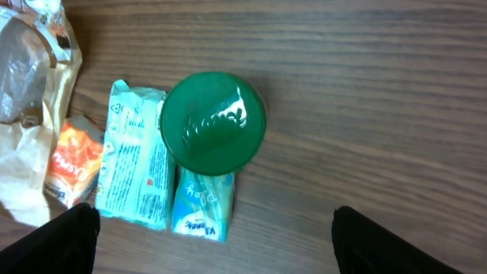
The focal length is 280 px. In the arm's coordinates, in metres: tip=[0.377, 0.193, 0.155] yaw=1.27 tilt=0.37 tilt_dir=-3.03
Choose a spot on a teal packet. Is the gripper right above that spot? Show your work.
Teal packet: pixel (137, 169)
Spot straight below the gripper: (241, 162)
Offset right in the picture ≈ -0.097 m
Offset up in the picture ≈ -0.026 m
Picture right, in the arm's axes = (cos(yaw), sin(yaw)) = (cos(1.27), sin(1.27)) = (0.296, 0.955)
Picture up, in the arm's axes = (-sin(yaw), cos(yaw)) = (-0.955, 0.296)
Move = offset right × picture right + offset up × picture up = -0.097 × (0.296, 0.955) + (-0.026) × (-0.955, 0.296) = (-0.004, -0.100) m
Target = tip + move = (0.377, 0.193) + (-0.004, -0.100) = (0.373, 0.093) m
Length of the move = √((-0.004)² + (-0.100)²) = 0.100 m
Lined up (within 0.02 m)? 0.100 ≥ 0.02, so no
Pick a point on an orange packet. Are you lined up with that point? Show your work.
Orange packet: pixel (76, 161)
Spot straight below the gripper: (241, 162)
Offset right in the picture ≈ -0.155 m
Offset up in the picture ≈ -0.021 m
Picture right, in the arm's axes = (cos(yaw), sin(yaw)) = (cos(1.27), sin(1.27)) = (0.296, 0.955)
Picture up, in the arm's axes = (-sin(yaw), cos(yaw)) = (-0.955, 0.296)
Move = offset right × picture right + offset up × picture up = -0.155 × (0.296, 0.955) + (-0.021) × (-0.955, 0.296) = (-0.026, -0.154) m
Target = tip + move = (0.377, 0.193) + (-0.026, -0.154) = (0.351, 0.039) m
Length of the move = √((-0.026)² + (-0.154)²) = 0.156 m
Lined up (within 0.02 m)? 0.156 ≥ 0.02, so no
